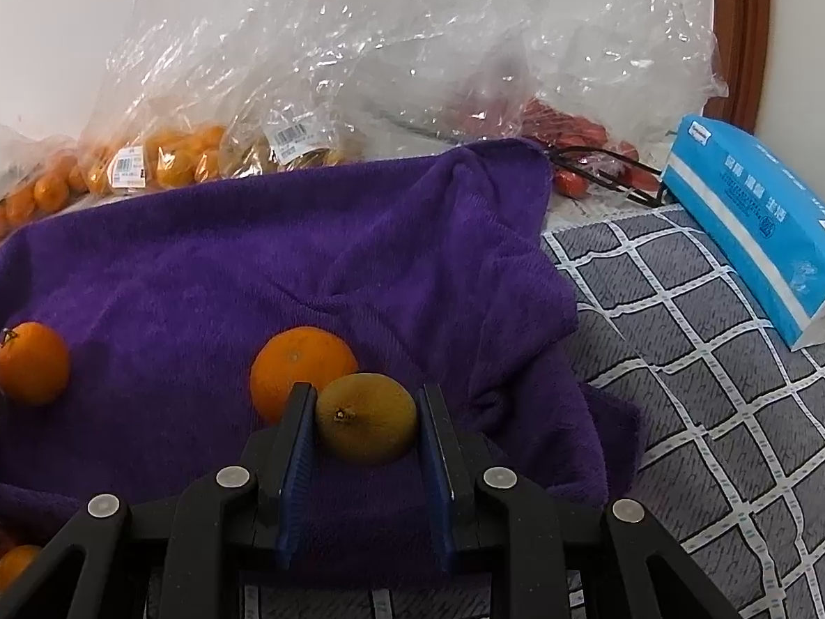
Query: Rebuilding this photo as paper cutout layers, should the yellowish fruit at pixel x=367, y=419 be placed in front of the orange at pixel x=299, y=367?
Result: Yes
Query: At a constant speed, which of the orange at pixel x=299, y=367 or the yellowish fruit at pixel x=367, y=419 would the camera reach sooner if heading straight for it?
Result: The yellowish fruit
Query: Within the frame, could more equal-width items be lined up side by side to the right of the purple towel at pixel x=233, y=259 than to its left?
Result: Yes
